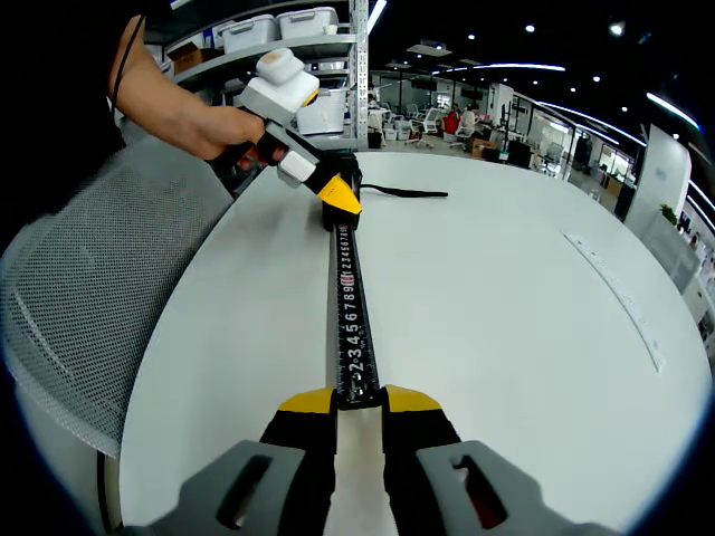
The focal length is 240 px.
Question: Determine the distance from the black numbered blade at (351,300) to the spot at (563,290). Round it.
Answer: around 25cm

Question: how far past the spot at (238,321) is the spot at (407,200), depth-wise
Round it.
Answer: around 17cm

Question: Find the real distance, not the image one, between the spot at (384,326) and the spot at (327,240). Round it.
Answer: around 13cm

